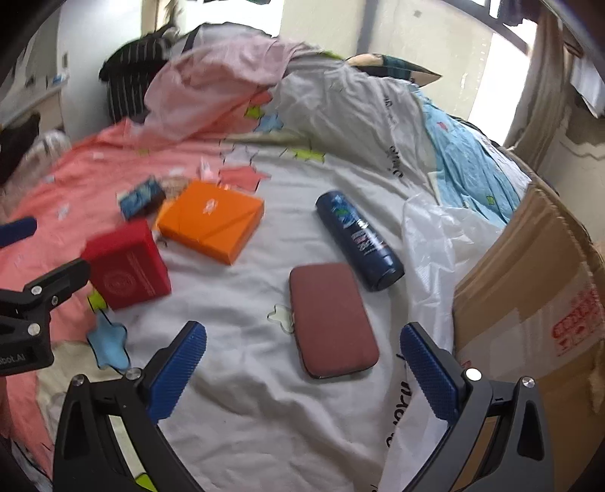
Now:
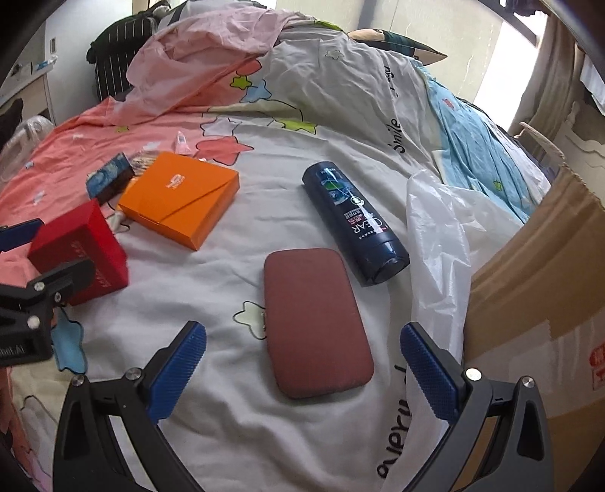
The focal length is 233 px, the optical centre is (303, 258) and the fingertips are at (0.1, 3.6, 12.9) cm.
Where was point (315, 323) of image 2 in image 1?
[332, 320]
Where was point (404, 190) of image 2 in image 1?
[400, 212]
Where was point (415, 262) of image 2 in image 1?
[409, 271]
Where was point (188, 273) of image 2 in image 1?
[226, 284]
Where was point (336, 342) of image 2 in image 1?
[349, 334]
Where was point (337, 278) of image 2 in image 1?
[347, 286]
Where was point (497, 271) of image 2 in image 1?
[478, 274]
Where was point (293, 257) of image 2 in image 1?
[312, 270]
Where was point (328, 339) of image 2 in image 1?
[342, 332]
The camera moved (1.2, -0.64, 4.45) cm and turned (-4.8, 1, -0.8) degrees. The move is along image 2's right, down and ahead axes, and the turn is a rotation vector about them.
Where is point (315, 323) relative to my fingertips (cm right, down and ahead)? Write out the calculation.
Match in image 1: (332, 320)
Lens distortion: small
Without the rotation = (332, 320) rotated by (4.8, -1, 0.8) degrees = (327, 300)
Disparity in y = 300 - 323 = -23 px
Pixels from centre = 300 - 258 = 42 px
Depth = (focal length × move down - pixels from centre × move ahead) / disparity = (233 × (-0.64) - 42 × 4.45) / (-23) = (-149.12 - 186.9) / (-23) = -336.02 / (-23) = 14.6 cm
Right of the camera = (x - centre x) × depth / focal length = (315 - 303) × 14.6 / 233 = 0.8 cm
Down from the camera = (y - centre y) × depth / focal length = (323 - 258) × 14.6 / 233 = 4.1 cm
Offset = (right, down, depth) - fingertips = (0.8, 4.1, 14.6) - (0.1, 3.6, 12.9) = (0.7, 0.5, 1.7) cm
Between the fingers? maybe
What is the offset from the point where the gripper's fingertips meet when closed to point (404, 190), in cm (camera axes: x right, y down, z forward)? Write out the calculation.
Match in image 1: (400, 212)
Lens distortion: too large to triangulate
Depth ≈ 26.4 cm
Right of the camera ≈ 12.7 cm
Down from the camera ≈ -8.6 cm
Offset = (right, down, depth) - fingertips = (12.7, -8.6, 26.4) - (0.1, 3.6, 12.9) = (12.6, -12.2, 13.5) cm
Between the fingers? no
